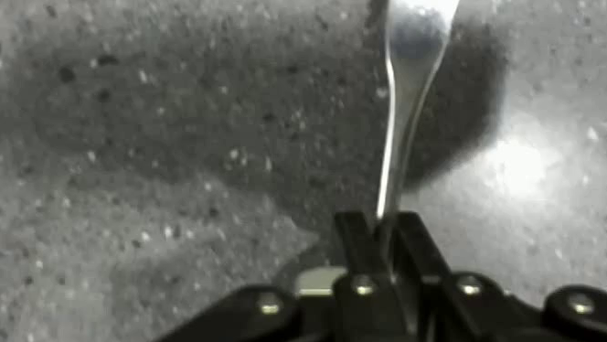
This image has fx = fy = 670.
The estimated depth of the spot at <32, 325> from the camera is 8 inches.
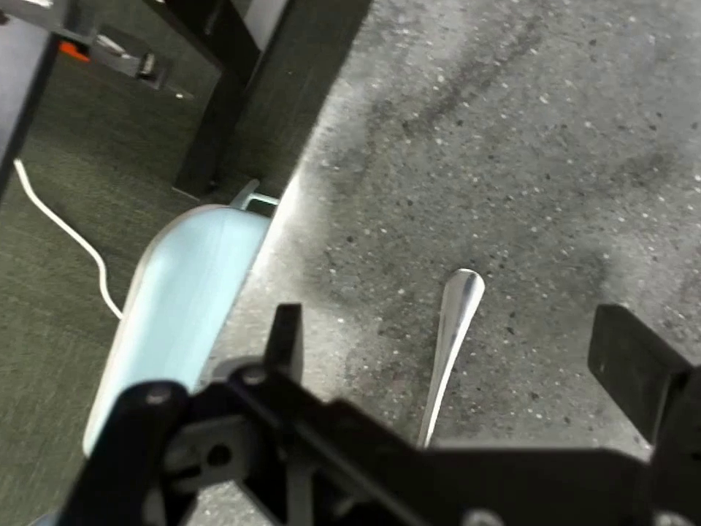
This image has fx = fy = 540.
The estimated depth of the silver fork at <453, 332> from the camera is 12 inches.
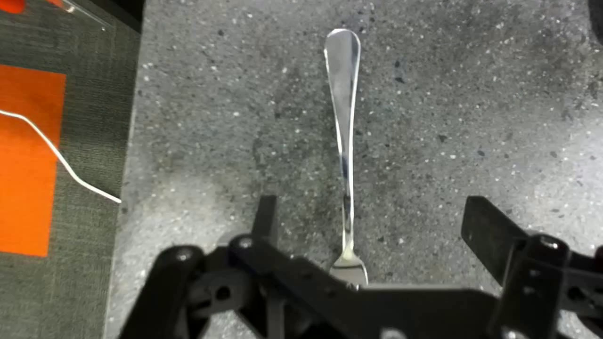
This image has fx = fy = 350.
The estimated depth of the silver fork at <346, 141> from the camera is 8 inches.
